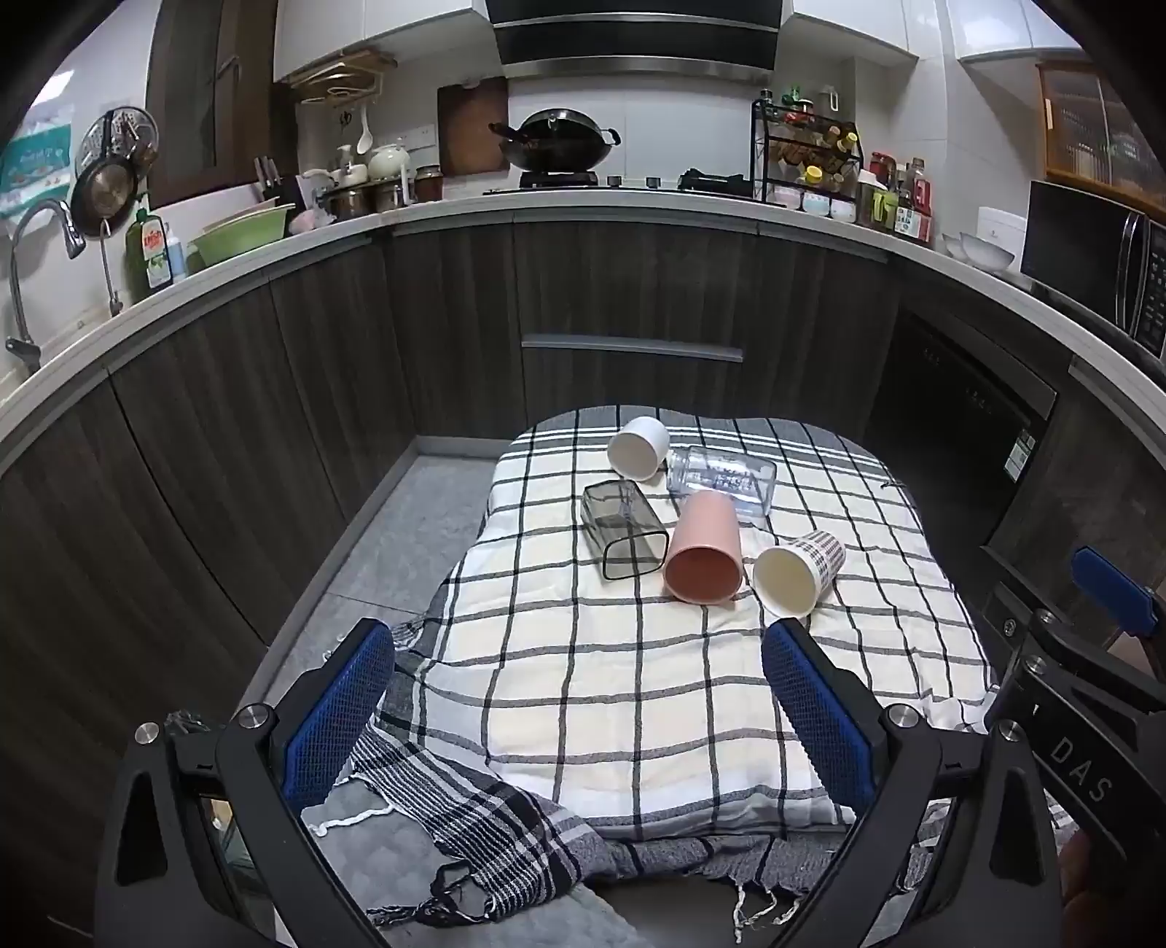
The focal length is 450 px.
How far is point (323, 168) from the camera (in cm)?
119.5
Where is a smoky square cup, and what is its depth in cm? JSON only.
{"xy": [624, 528], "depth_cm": 49.8}
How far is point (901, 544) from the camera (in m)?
0.462
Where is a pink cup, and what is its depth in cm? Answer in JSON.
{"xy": [703, 550], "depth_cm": 40.3}
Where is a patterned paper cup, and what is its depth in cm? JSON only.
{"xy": [798, 569], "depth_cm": 37.0}
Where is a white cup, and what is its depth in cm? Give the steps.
Pixel: (640, 447)
Edges: (618, 473), (662, 423)
Apparent span = sqrt((662 - 618)^2 + (473 - 423)^2) = 67 px
Real span ≈ 8.4 cm
Depth = focal length * real span / apparent span = 450 * 8.4 / 67 = 56.4 cm
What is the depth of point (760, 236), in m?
0.878
